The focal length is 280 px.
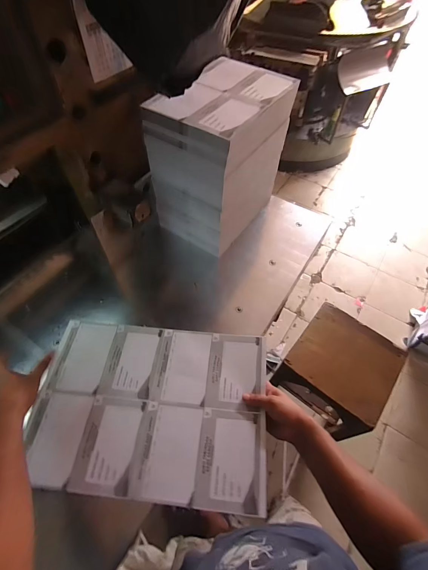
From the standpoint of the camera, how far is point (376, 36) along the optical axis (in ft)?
5.598

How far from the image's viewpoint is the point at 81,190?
648 mm

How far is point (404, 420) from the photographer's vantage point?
1.376 metres

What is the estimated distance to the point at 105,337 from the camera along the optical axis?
62.0cm

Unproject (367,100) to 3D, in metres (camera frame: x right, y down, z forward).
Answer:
(1.191, -1.437, 2.178)

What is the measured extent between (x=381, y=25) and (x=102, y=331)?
2349 millimetres

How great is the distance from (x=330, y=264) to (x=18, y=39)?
5.828ft

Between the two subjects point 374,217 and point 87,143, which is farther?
point 374,217

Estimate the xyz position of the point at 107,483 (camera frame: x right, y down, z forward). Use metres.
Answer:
(-0.183, 0.342, 0.482)

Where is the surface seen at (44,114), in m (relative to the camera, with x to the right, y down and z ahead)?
(-0.259, -0.260, 0.429)

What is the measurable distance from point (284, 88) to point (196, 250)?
43.7cm

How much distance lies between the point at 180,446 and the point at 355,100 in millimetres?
2721

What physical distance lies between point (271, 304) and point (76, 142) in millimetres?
549

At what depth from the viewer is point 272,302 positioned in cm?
70.9

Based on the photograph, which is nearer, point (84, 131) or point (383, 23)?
point (84, 131)

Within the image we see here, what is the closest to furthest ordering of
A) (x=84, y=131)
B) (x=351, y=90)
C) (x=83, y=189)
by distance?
1. (x=84, y=131)
2. (x=83, y=189)
3. (x=351, y=90)

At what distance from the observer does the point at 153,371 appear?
1.908ft

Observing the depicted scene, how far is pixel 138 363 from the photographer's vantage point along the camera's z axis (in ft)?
1.936

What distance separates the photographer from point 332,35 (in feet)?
5.313

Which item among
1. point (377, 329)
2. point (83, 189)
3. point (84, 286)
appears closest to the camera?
point (83, 189)

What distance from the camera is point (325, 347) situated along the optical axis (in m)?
0.876

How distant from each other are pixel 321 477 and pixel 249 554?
16.7 cm

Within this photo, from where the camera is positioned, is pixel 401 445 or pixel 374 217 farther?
pixel 374 217
